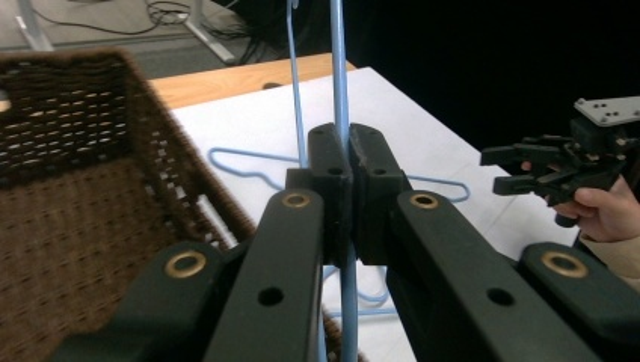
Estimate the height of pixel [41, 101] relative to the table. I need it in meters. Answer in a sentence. Its height is 0.078 meters.
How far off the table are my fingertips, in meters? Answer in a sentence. The drop is 0.228 meters.
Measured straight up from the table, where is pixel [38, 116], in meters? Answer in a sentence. Its height is 0.063 meters.
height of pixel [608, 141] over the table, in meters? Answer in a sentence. Its height is 0.184 meters.
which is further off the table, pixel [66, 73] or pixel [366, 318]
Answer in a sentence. It's pixel [66, 73].
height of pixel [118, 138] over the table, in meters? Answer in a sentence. It's 0.018 meters up.
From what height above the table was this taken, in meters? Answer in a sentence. It's 0.297 meters up.
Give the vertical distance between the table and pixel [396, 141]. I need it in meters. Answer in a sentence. It's 0.000 meters up.
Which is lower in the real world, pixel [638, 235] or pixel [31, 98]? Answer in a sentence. Pixel [31, 98] is lower.
